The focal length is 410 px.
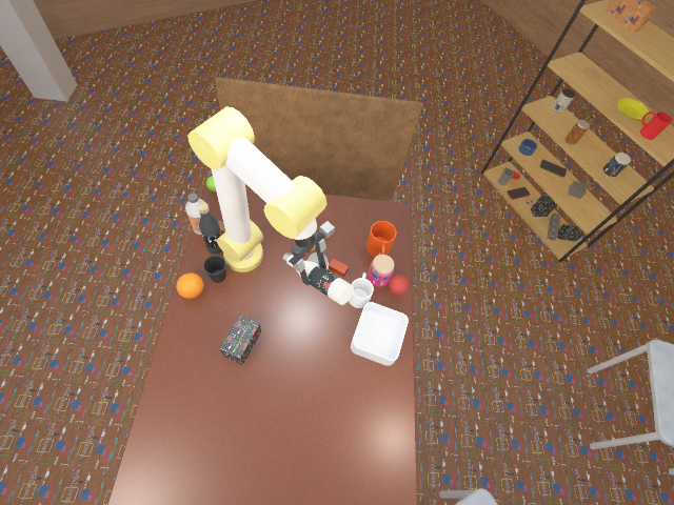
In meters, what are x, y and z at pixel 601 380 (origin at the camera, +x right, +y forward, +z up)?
(1.396, 2.172, -0.674)

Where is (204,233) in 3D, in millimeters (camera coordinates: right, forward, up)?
(-416, 1297, 61)

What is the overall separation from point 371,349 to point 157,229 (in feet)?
5.425

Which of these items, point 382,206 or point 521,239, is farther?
point 521,239

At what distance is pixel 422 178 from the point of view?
277.8 centimetres

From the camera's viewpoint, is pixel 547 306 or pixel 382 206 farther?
pixel 547 306

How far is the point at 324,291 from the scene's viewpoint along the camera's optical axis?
1.101 meters

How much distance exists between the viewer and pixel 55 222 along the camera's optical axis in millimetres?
2356

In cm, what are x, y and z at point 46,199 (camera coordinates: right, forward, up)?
(-171.0, 242.9, 31.3)

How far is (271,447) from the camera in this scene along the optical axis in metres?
1.124

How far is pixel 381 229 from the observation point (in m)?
1.461

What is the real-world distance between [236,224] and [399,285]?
55.2cm

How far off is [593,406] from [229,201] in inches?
82.54

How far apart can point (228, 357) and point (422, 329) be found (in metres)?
1.280

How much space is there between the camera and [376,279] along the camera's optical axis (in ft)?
4.452

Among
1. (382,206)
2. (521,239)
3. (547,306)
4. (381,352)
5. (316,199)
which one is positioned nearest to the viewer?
(316,199)

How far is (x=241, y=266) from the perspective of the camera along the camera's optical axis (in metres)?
1.355

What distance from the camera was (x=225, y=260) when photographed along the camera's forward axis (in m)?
1.364

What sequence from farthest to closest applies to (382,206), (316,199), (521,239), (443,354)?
(521,239), (443,354), (382,206), (316,199)

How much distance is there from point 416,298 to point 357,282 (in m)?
1.061

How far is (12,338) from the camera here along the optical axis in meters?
2.011

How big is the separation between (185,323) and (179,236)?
4.043 ft
